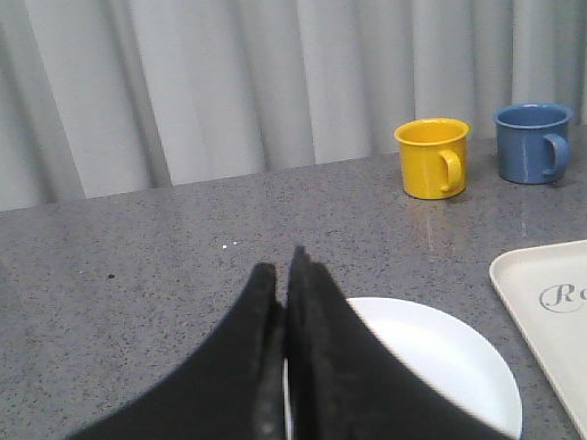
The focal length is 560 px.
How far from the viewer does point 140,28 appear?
0.648m

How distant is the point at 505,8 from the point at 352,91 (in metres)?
0.208

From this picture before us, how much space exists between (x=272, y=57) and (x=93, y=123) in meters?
0.243

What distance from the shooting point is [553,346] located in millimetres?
383

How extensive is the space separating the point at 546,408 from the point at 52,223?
588mm

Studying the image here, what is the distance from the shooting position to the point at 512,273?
18.01 inches

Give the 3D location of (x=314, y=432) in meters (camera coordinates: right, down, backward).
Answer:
(0.003, 0.029, -0.079)

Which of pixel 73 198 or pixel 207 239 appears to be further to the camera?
pixel 73 198

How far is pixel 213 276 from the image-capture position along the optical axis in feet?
1.743

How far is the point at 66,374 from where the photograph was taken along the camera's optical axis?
443 mm

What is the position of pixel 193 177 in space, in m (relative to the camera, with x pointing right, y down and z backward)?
(-0.134, -0.057, -0.746)

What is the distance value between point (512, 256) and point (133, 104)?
491 mm

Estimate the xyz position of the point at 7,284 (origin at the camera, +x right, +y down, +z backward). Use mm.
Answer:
(-293, 66, -583)

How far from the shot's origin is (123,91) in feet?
2.276

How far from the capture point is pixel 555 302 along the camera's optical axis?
0.419 metres

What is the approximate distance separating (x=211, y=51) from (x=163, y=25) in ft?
0.205

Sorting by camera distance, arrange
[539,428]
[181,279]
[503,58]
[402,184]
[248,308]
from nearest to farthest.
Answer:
[248,308] < [539,428] < [181,279] < [402,184] < [503,58]

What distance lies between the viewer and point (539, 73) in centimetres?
68.3

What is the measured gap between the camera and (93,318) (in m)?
0.502

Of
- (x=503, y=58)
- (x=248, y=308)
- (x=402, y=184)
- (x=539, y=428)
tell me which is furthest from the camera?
(x=503, y=58)

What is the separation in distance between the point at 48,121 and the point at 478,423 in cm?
74.8

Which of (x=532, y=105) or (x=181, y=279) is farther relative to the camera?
(x=532, y=105)

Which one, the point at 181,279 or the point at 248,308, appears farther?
the point at 181,279
